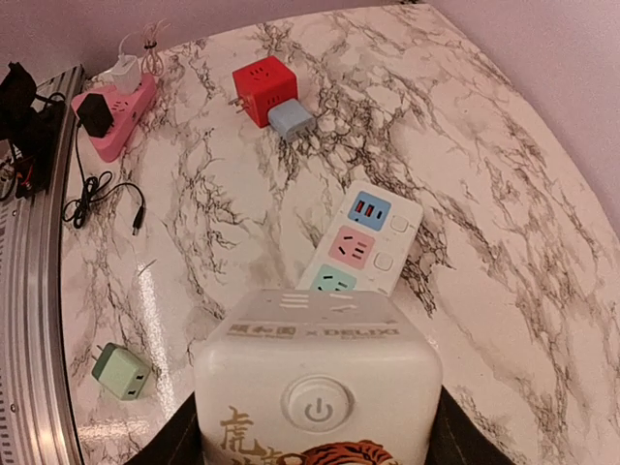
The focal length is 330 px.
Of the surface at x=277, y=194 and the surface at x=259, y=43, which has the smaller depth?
The surface at x=277, y=194.
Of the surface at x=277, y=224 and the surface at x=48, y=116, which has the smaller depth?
The surface at x=277, y=224.
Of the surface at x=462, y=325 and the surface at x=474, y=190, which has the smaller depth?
The surface at x=462, y=325.
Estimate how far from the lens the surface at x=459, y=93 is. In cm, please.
42.8 centimetres.
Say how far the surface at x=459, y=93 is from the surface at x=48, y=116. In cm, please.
67.1 centimetres.
